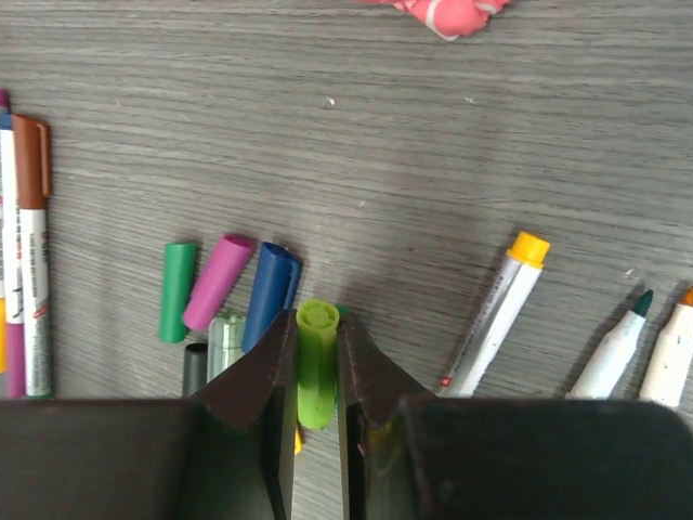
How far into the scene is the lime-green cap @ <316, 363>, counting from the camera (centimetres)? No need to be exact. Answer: Roughly 13 cm from the viewpoint.
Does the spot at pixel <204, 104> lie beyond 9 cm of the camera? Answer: Yes
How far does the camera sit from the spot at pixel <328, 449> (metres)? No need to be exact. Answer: Maybe 0.17 m.
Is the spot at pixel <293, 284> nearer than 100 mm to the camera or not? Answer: No
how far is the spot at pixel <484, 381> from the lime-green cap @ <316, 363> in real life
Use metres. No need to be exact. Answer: Approximately 0.06 m.
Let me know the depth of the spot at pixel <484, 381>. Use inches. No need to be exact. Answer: Close to 6 in.
